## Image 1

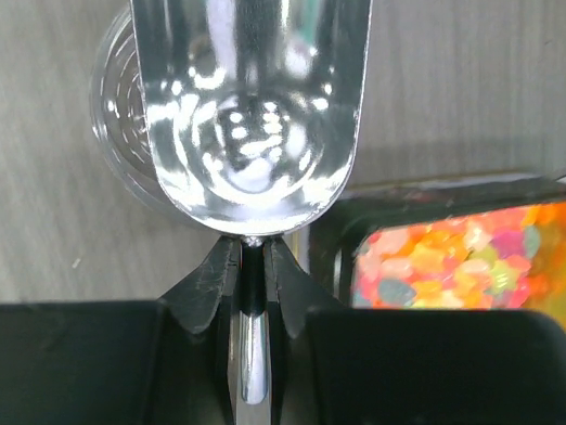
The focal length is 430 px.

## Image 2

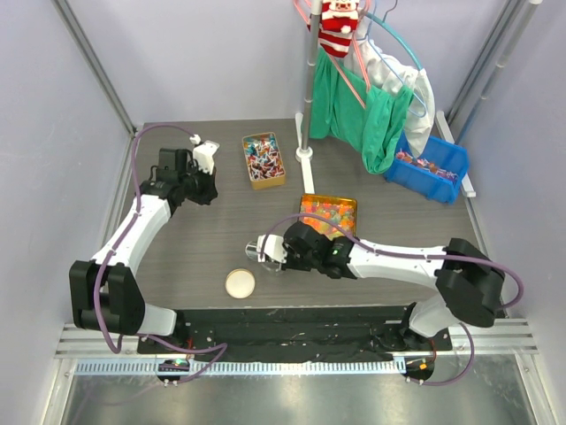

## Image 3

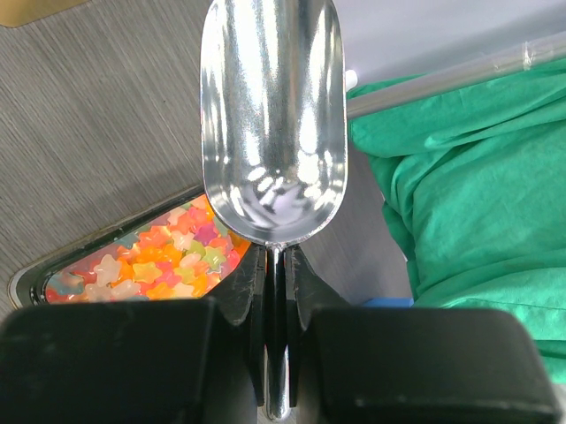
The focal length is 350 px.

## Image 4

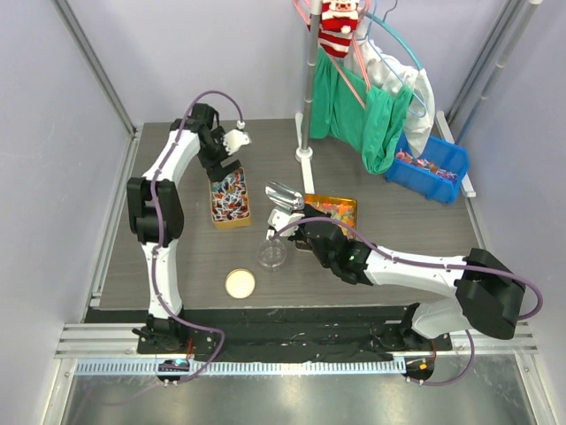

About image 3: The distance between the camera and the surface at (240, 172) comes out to 14.4 cm.
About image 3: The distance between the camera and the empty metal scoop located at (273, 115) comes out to 14.1 cm.
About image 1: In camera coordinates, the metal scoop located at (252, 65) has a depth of 11.4 cm.
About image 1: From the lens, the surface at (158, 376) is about 4.2 cm away.
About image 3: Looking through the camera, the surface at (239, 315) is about 7.3 cm away.
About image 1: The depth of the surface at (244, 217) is 12.8 cm.
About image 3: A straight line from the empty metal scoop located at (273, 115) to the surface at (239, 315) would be 9.1 cm long.
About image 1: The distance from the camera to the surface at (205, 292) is 9.1 cm.
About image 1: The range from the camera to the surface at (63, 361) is 3.1 cm.
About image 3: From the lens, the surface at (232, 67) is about 13.7 cm away.
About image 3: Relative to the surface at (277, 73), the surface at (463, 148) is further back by 25.6 cm.
